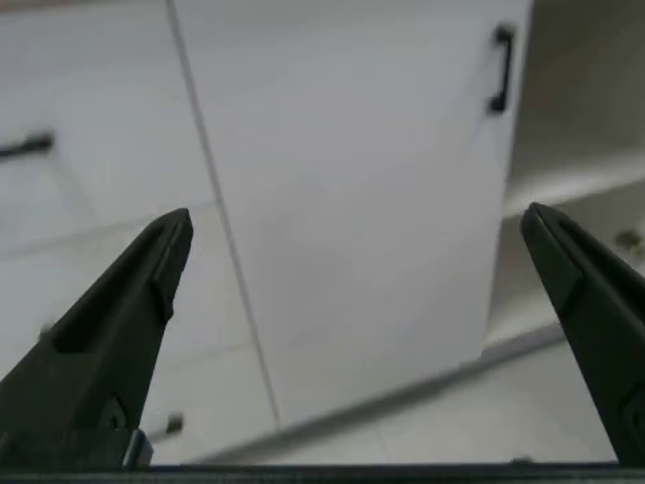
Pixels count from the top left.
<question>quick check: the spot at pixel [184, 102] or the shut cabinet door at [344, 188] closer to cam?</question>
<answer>spot at pixel [184, 102]</answer>
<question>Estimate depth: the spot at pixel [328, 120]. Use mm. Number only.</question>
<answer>498</answer>
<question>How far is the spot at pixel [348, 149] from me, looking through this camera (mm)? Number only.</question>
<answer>523</answer>
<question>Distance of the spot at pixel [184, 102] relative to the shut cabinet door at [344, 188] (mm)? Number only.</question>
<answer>209</answer>
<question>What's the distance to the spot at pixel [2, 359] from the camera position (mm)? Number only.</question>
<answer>518</answer>
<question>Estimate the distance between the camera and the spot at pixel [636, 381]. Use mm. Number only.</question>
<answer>82</answer>
